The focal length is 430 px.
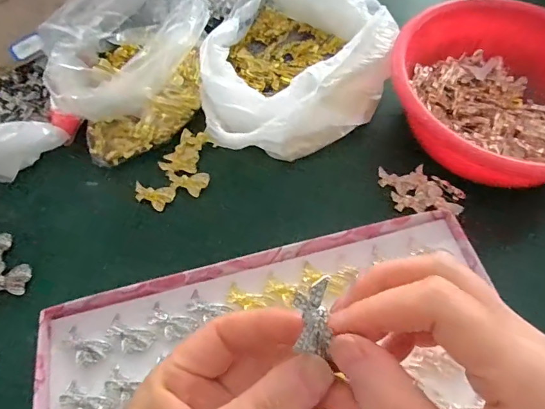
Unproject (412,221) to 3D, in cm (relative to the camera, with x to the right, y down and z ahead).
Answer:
(10.5, 1.3, 32.0)

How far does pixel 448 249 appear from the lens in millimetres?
311

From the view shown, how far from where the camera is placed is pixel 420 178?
0.350 m

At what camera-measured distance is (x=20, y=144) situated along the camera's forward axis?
13.29 inches

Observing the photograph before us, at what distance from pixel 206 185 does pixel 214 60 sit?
103 millimetres

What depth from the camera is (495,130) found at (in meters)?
0.354

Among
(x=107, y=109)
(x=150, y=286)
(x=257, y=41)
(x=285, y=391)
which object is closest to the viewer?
(x=285, y=391)

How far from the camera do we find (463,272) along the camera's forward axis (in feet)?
0.539

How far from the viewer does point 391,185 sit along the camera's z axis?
350 mm

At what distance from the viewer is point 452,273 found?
0.542ft

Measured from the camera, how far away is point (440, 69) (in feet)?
1.280

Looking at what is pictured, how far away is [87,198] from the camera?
1.150ft

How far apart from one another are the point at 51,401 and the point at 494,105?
405mm

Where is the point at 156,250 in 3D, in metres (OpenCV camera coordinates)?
(-0.089, 0.035, 0.344)

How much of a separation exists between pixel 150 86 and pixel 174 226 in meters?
0.111

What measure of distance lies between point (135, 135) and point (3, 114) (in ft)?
0.380

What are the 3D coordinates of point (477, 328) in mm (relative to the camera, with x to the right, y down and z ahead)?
(65, 39, 136)

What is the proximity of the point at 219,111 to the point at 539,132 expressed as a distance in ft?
0.912

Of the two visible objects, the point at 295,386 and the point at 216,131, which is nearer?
the point at 295,386

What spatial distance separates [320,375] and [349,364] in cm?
1.4

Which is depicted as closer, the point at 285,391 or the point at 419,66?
the point at 285,391

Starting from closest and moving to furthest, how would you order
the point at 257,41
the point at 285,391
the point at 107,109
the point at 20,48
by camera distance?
the point at 285,391
the point at 107,109
the point at 20,48
the point at 257,41

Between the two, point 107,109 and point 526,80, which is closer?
point 107,109
